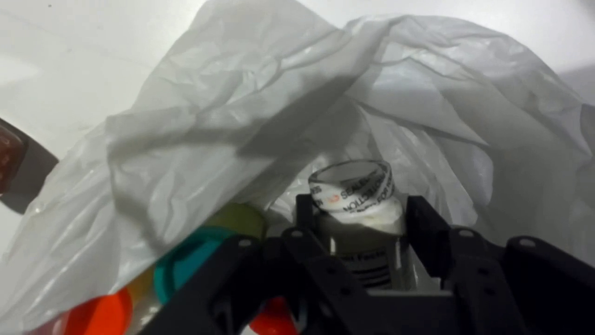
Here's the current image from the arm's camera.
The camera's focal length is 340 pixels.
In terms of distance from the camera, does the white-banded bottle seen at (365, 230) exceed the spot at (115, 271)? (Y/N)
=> Y
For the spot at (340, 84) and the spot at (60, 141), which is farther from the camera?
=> spot at (60, 141)
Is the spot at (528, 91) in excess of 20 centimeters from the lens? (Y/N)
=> N
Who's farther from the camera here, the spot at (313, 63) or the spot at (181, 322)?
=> spot at (313, 63)
